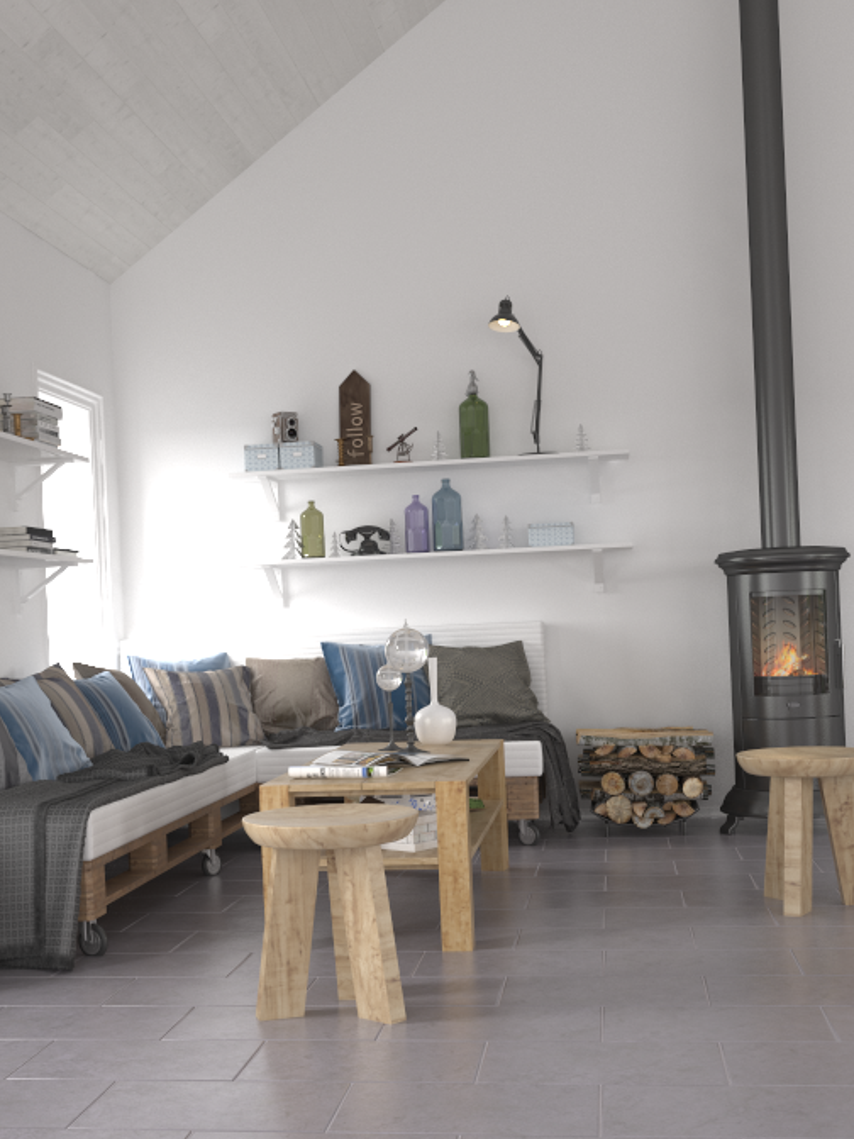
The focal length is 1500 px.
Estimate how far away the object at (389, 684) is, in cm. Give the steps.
Endpoints: (390, 663), (390, 750)
Actual span ~ 31.4 cm
Span in the image = 750 - 663 = 87 px
Distance from the camera = focal length * actual span / span in the image = 1500 * 31.4 / 87 = 541.4 cm
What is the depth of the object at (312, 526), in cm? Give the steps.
Endpoints: (310, 501), (313, 557)
Actual span ~ 26.3 cm
Span in the image = sqrt((313 - 310)**2 + (557 - 501)**2) = 56 px
Distance from the camera = focal length * actual span / span in the image = 1500 * 26.3 / 56 = 704.5 cm
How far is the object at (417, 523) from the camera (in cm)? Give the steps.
Endpoints: (416, 494), (418, 552)
Actual span ~ 26.9 cm
Span in the image = sqrt((418 - 416)**2 + (552 - 494)**2) = 58 px
Distance from the camera = focal length * actual span / span in the image = 1500 * 26.9 / 58 = 695.7 cm
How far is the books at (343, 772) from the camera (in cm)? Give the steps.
Endpoints: (287, 771), (388, 771)
Actual span ~ 30.7 cm
Span in the image = 388 - 287 = 101 px
Distance from the camera = focal length * actual span / span in the image = 1500 * 30.7 / 101 = 455.9 cm
